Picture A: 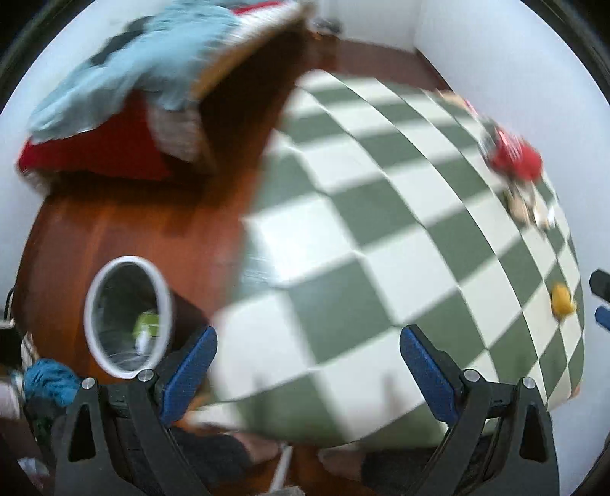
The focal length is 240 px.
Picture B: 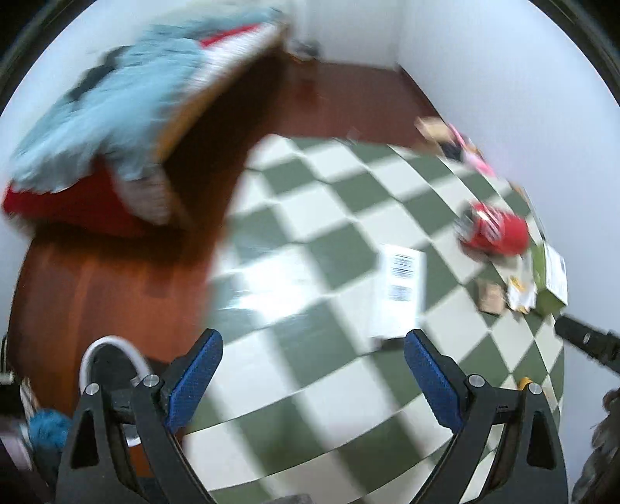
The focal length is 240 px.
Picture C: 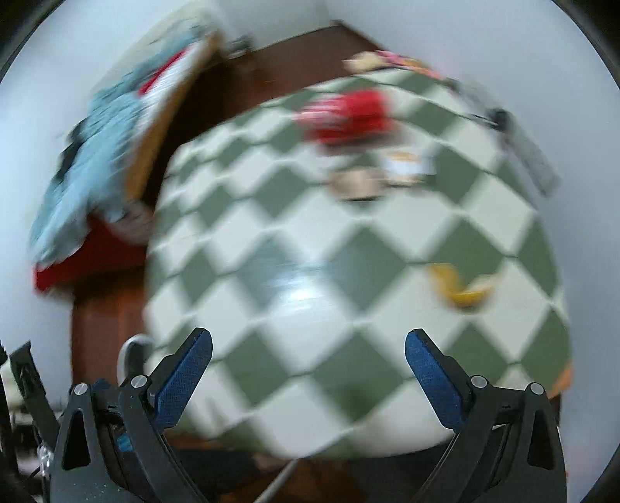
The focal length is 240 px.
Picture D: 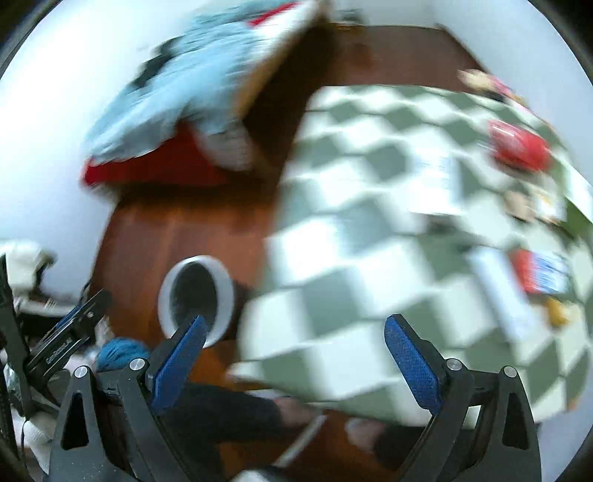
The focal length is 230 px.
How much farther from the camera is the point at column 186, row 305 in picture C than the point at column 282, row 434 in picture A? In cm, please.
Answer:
14.6 cm.
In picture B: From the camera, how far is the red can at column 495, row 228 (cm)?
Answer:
~24.7 cm.
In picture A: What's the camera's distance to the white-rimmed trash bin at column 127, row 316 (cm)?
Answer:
~44.8 cm.
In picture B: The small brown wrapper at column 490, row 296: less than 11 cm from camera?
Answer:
Nope.
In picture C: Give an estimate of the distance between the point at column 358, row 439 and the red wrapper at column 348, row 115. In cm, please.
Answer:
~35.2 cm.
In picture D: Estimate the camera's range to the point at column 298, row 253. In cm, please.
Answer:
~30.1 cm.
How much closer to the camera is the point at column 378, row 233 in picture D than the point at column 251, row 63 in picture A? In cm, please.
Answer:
96.0 cm.
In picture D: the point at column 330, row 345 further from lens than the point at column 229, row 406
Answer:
Nope.
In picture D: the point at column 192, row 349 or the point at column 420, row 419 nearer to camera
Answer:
The point at column 192, row 349.
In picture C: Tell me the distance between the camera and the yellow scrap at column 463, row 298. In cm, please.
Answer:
~19.0 cm.
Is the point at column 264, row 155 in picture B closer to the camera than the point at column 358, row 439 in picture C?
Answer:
Nope.
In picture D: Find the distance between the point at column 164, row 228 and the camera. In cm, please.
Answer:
~114.0 cm.
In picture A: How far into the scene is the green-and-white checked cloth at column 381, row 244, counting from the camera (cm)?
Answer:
~21.4 cm.
